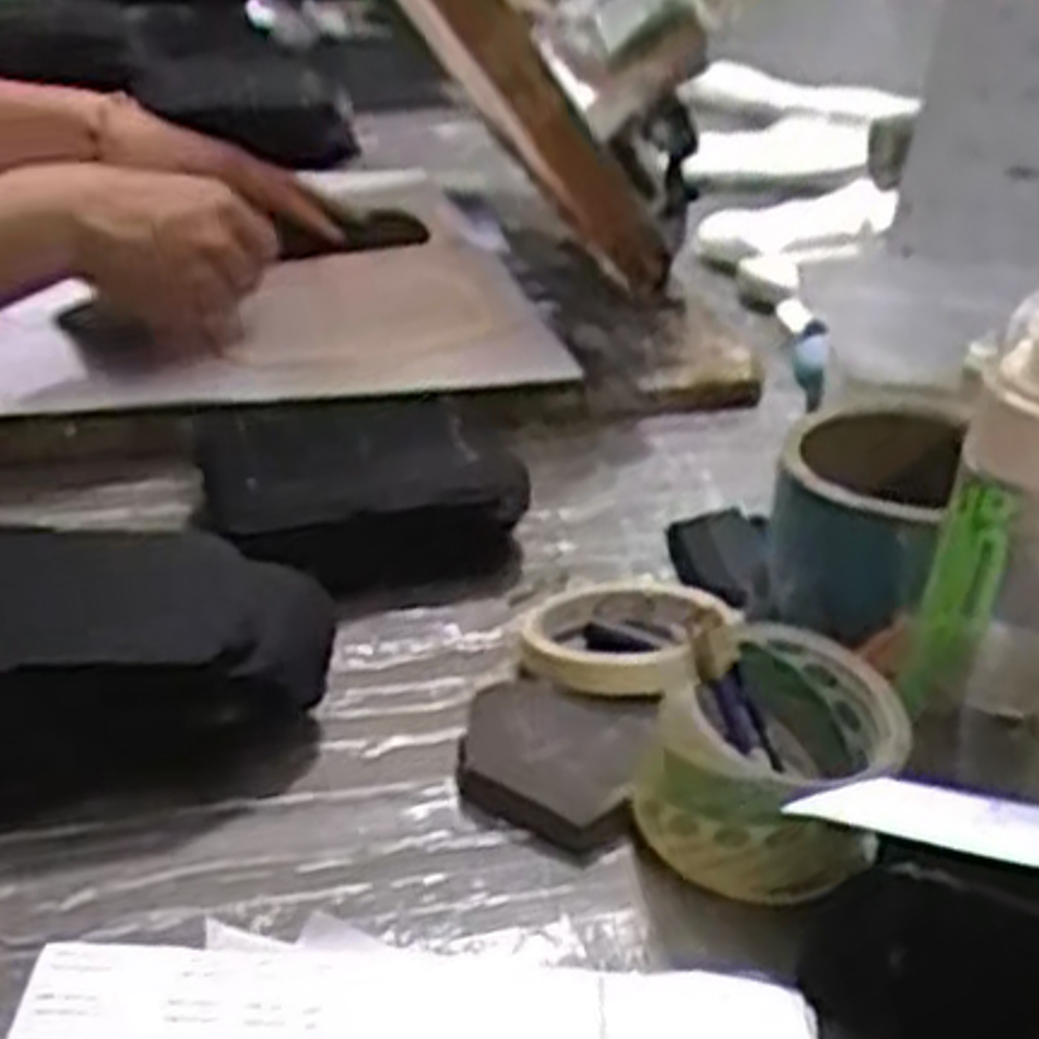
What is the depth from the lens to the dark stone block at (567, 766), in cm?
65.8
